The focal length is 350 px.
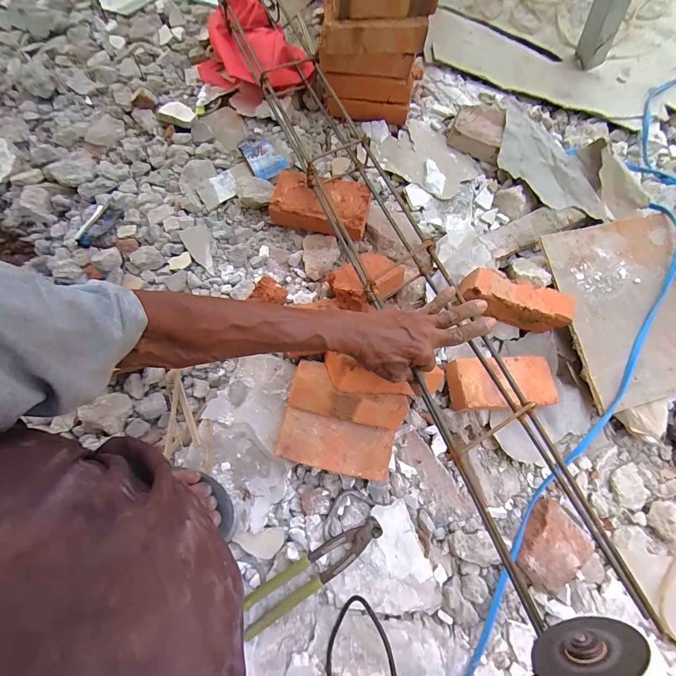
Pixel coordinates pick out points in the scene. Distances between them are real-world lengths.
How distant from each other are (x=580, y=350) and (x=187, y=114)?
83.7 cm

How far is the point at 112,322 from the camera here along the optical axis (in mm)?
296

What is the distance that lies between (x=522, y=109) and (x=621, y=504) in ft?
2.38

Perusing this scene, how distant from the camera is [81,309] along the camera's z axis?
0.26m

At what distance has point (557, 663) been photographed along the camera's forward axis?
29.5 centimetres

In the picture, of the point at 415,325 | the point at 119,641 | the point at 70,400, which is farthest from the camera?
the point at 415,325

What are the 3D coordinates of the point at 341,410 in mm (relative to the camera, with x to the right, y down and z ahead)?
(5, 98, 476)

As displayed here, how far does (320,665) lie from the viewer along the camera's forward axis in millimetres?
461

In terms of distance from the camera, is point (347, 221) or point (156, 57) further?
point (156, 57)

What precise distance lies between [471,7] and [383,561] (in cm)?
112.3

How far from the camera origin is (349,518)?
1.670 ft

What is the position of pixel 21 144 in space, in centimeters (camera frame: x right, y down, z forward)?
(-61.6, -37.7, 68.6)

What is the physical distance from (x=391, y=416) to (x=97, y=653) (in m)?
0.41

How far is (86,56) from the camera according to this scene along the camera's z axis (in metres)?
0.77

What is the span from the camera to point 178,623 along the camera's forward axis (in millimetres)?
121

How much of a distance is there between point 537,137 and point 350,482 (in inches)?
27.72

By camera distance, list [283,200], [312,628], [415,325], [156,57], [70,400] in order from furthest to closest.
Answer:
1. [156,57]
2. [283,200]
3. [312,628]
4. [415,325]
5. [70,400]

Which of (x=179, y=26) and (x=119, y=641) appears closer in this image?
(x=119, y=641)

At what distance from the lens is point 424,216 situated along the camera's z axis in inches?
25.32

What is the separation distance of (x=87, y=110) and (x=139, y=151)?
19.9 cm

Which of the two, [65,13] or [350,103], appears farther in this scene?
[65,13]

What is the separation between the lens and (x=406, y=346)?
39.8 cm

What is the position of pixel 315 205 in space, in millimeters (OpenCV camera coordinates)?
(-37, -215, 573)
